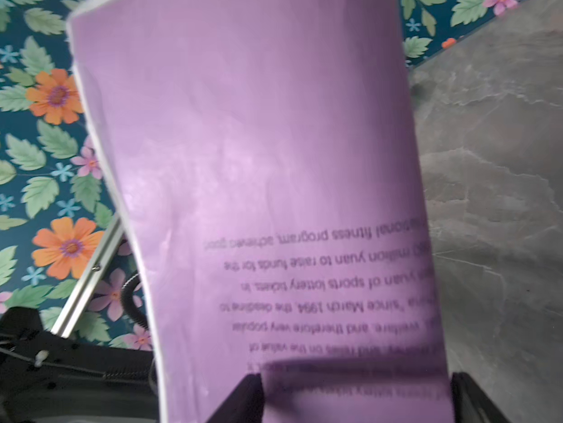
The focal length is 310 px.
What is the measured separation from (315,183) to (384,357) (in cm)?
5.2

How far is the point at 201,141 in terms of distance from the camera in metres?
0.100

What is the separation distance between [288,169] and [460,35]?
63.1cm

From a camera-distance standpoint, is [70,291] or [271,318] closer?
[271,318]

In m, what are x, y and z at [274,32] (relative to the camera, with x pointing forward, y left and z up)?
(0.084, 0.001, 0.045)

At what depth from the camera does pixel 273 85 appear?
0.281ft

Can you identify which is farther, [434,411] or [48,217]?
[48,217]

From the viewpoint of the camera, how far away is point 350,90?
0.078 metres

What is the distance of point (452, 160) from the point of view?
0.405 m

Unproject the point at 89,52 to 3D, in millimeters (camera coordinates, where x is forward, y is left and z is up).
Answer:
(113, 59, 47)

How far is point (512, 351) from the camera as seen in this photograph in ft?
0.773

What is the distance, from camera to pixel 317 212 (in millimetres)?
86

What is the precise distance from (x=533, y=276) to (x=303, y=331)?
272mm

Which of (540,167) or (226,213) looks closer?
(226,213)

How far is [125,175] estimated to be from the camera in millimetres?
116

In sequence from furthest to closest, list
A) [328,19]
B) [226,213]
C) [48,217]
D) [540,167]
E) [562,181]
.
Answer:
1. [48,217]
2. [540,167]
3. [562,181]
4. [226,213]
5. [328,19]

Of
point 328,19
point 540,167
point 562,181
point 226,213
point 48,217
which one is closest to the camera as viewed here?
point 328,19

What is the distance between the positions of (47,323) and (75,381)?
0.496 metres

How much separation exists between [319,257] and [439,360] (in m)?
0.044

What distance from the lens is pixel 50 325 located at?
0.721 metres

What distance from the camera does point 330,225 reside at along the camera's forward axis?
8.6 cm

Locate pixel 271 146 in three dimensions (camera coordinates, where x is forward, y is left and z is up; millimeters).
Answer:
(89, 2, 17)

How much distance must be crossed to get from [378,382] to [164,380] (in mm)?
82
